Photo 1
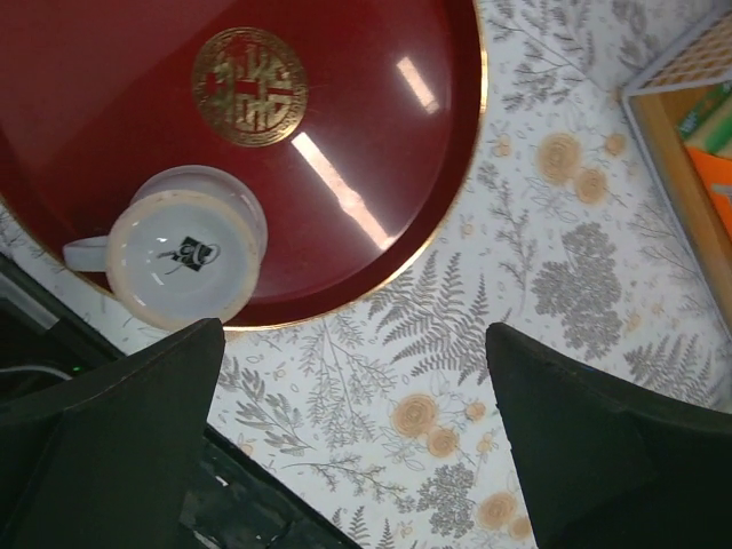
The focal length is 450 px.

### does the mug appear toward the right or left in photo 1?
left

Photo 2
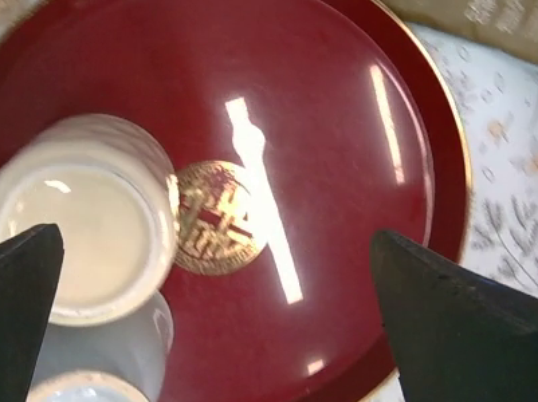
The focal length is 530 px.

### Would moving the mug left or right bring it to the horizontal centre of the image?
right

